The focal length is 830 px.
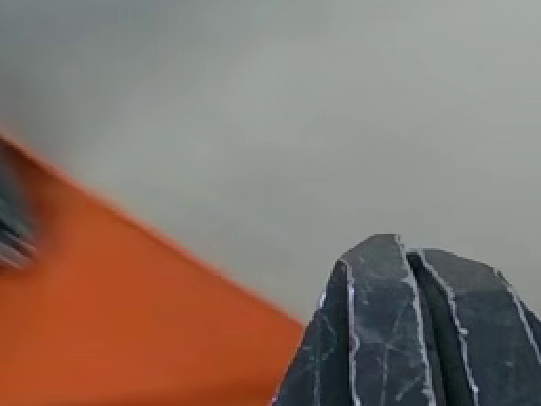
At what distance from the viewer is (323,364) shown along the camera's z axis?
0.072 meters

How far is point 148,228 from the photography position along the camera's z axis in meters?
0.138

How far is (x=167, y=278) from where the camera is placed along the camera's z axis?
0.411 ft

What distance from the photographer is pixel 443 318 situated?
0.241 ft

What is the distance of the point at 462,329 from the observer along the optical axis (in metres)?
0.071

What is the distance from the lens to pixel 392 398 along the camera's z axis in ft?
0.213

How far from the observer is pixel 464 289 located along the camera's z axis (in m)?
0.076

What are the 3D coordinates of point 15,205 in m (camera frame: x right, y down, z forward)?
(-0.039, 0.000, 0.133)

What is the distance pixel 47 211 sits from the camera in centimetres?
13.9

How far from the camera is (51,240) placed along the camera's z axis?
0.135m
